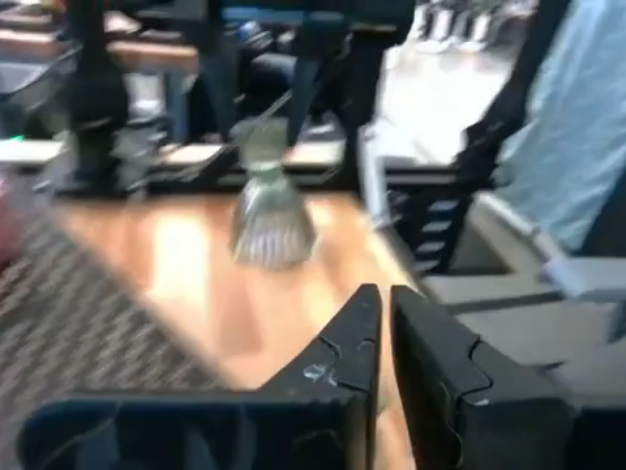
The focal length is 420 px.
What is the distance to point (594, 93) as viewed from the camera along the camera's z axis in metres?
2.063

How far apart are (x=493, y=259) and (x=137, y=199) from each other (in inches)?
65.98

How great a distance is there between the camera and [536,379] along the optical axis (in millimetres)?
58

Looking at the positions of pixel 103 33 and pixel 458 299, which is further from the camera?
pixel 458 299

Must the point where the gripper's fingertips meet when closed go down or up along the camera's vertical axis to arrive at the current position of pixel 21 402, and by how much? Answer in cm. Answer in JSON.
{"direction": "down", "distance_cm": 4.6}

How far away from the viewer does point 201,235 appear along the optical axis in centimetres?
51.7

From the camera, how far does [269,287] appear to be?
1.479 ft

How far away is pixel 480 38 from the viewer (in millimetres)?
3688

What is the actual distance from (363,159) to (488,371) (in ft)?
1.838

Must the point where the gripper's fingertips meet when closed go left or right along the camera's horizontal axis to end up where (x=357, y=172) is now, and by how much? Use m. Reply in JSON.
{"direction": "right", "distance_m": 0.050}

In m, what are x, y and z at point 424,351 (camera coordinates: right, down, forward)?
(0.019, 0.020, 0.072)

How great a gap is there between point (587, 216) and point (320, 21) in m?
2.257

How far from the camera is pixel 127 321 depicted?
214 millimetres

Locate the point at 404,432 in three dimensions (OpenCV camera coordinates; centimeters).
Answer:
(7.2, 15.5, 32.4)

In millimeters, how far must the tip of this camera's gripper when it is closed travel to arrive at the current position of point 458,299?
1631

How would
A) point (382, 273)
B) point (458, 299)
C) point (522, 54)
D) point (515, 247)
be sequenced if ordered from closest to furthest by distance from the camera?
point (382, 273)
point (522, 54)
point (458, 299)
point (515, 247)

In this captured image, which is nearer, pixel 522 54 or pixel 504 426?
pixel 504 426

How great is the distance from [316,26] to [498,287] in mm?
1674

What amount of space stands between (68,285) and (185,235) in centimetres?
28.6

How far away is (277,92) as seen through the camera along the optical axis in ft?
5.814

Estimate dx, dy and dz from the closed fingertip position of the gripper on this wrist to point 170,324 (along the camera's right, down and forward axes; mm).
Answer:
(-89, 24, 106)

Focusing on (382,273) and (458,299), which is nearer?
(382,273)

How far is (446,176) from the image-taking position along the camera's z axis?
0.654 metres

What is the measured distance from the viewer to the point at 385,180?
62.5 centimetres

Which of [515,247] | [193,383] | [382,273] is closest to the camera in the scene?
[193,383]

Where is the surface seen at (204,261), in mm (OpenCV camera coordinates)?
(-119, 30, 477)

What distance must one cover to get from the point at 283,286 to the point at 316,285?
0.035m
